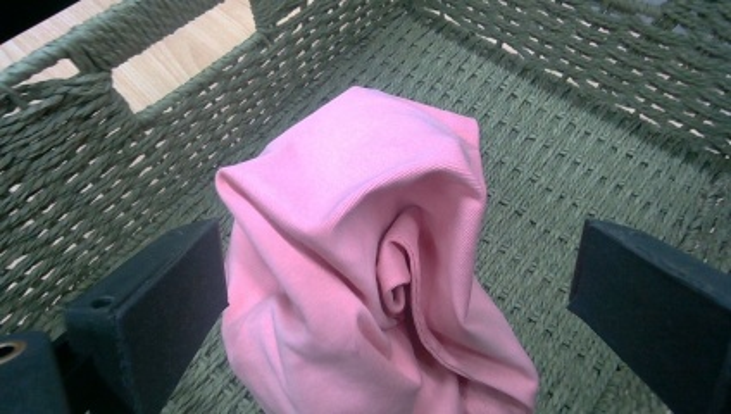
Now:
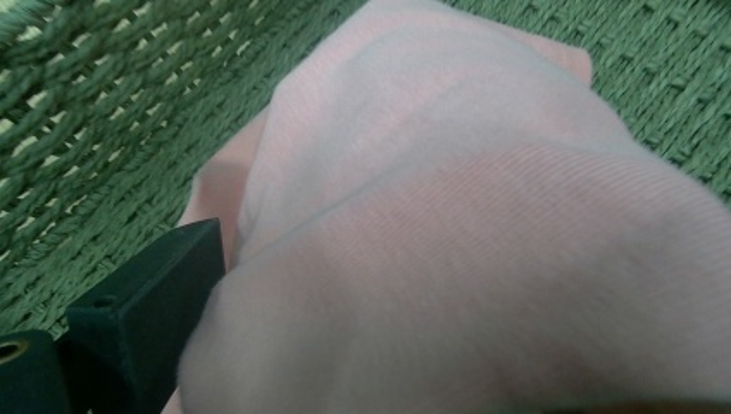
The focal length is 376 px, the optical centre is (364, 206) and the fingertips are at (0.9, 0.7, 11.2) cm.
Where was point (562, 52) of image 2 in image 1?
[460, 121]
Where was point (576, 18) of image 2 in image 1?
[472, 101]
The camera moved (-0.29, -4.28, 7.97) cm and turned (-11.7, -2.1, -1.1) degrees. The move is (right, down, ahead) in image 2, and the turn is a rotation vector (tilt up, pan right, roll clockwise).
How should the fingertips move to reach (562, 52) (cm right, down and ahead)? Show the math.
Same point in image 1: (460, 121)
Lens distortion: small
Corrected for the turn = (460, 121) rotated by (11.7, 2.1, 1.1) degrees = (485, 36)
Shift in x = 485 - 562 = -77 px
Pixels from centre = 485 - 364 = 121 px
Depth = (focal length * move right - pixels from centre * move ahead) / shift = (376 * (-0.29) - 121 * 7.97) / (-77) = (-109.04 - 964.37) / (-77) = -1073.41 / (-77) = 13.9 cm
Right of the camera = (x - centre x) * depth / focal length = (562 - 364) * 13.9 / 376 = 7.3 cm
Down from the camera = (y - centre y) * depth / focal length = (52 - 206) * 13.9 / 376 = -5.7 cm
Offset = (right, down, depth) - fingertips = (7.3, -5.7, 13.9) - (0.9, 0.7, 11.2) = (6.4, -6.4, 2.7) cm
Would the fingertips close on that exact spot? no
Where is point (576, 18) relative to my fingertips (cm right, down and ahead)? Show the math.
Same point in image 1: (472, 101)
Lens distortion: small
Corrected for the turn = (472, 101) rotated by (11.7, 2.1, 1.1) degrees = (500, 13)
Shift in x = 500 - 576 = -76 px
Pixels from centre = 500 - 364 = 136 px
Depth = (focal length * move right - pixels from centre * move ahead) / shift = (376 * (-0.29) - 136 * 7.97) / (-76) = (-109.04 - 1083.92) / (-76) = -1192.96 / (-76) = 15.7 cm
Right of the camera ≈ 8.9 cm
Down from the camera ≈ -8.0 cm
Offset = (right, down, depth) - fingertips = (8.9, -8.0, 15.7) - (0.9, 0.7, 11.2) = (8.0, -8.7, 4.5) cm
Would the fingertips close on that exact spot? no
